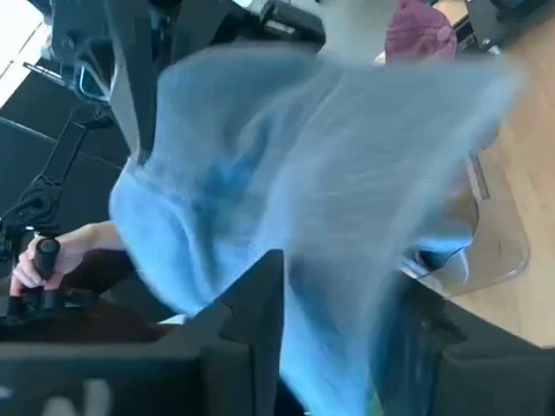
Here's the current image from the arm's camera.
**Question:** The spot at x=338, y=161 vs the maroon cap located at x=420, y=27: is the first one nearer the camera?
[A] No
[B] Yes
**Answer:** [B]

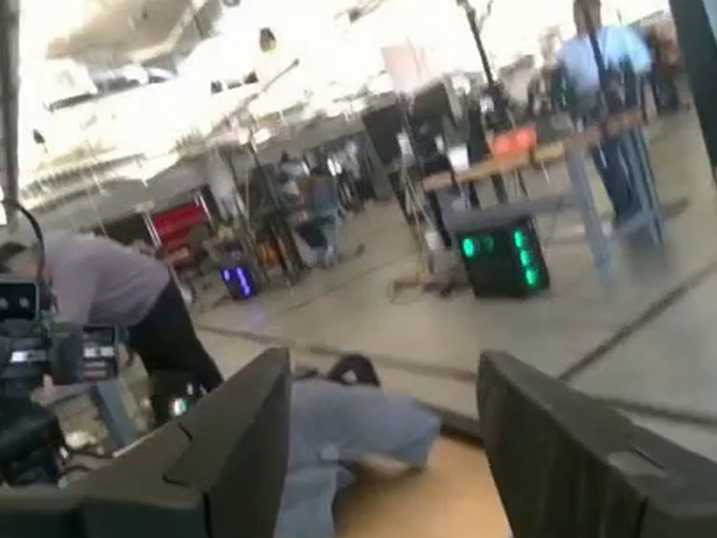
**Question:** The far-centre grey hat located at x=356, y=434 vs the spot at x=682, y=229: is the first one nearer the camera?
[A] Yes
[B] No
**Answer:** [A]

